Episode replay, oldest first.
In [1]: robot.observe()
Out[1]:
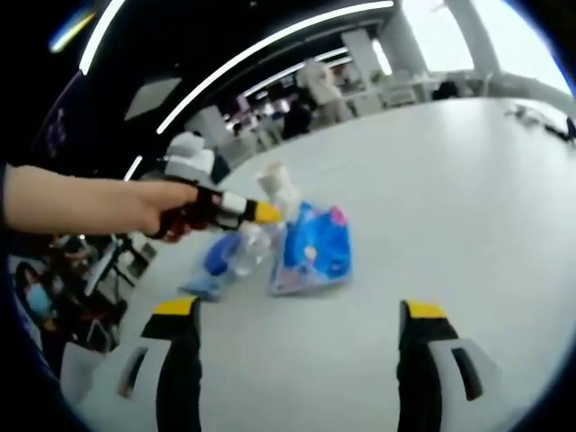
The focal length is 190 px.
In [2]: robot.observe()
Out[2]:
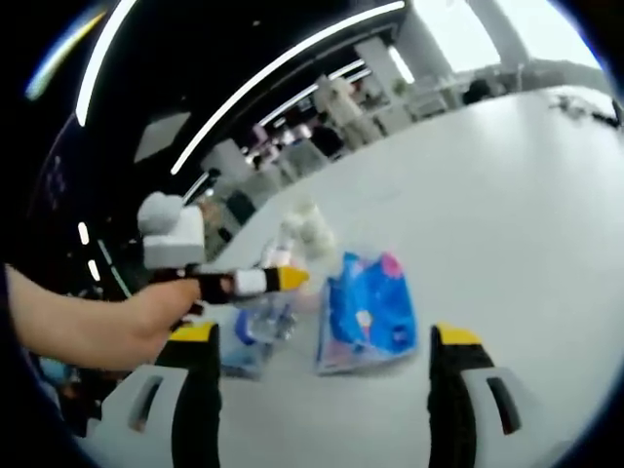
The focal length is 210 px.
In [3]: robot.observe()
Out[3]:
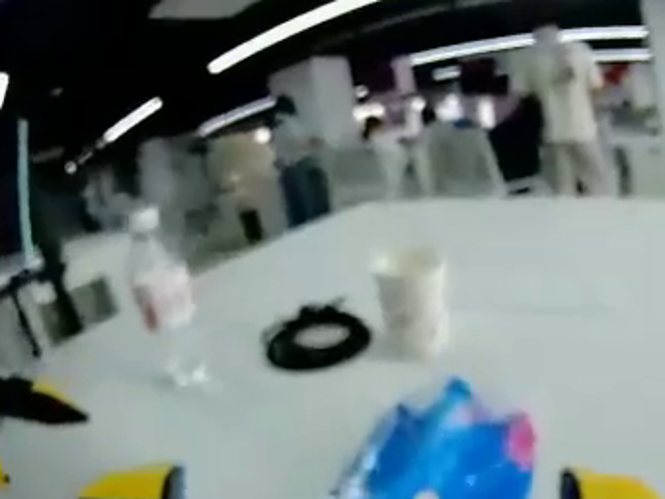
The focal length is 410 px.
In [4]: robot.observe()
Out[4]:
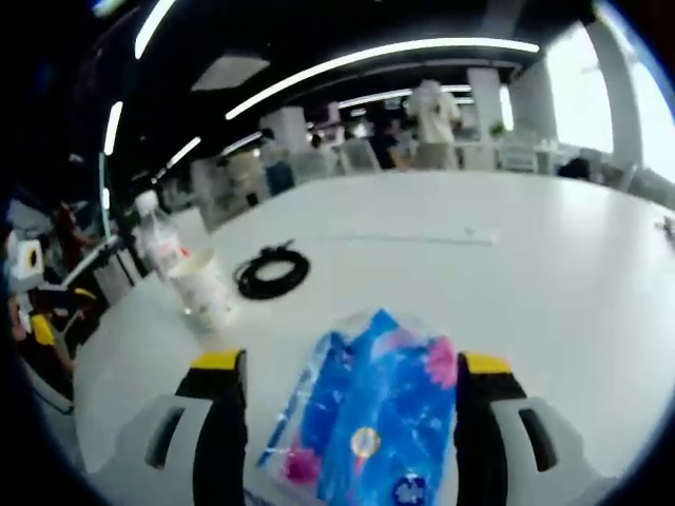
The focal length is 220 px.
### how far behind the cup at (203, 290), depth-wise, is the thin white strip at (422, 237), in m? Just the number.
0.13

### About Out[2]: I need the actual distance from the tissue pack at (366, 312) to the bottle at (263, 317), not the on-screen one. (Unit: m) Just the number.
0.12

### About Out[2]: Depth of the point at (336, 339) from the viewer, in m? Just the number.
0.20

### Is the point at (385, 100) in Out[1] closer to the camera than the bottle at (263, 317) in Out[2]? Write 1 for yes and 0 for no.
0

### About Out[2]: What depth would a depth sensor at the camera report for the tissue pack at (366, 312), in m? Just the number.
0.20

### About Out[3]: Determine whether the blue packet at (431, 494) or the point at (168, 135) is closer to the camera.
blue packet at (431, 494)

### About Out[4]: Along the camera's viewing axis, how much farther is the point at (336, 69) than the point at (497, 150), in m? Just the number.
1.58

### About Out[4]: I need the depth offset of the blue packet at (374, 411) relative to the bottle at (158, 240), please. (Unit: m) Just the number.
-0.10

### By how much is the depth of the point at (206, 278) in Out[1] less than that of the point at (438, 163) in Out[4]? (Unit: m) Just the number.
1.95

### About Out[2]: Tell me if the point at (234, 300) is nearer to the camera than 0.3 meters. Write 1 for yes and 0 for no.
1

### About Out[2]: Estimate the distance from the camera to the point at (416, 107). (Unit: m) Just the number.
2.28

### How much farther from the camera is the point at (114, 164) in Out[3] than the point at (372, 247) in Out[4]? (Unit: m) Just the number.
4.44

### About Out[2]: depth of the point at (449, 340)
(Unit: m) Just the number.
0.07

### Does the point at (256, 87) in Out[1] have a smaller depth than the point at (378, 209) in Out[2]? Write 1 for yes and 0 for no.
0

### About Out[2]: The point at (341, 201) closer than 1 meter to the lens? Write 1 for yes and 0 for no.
1

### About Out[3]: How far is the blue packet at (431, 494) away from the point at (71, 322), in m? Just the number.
0.85

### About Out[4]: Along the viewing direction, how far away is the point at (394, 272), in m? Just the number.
0.26

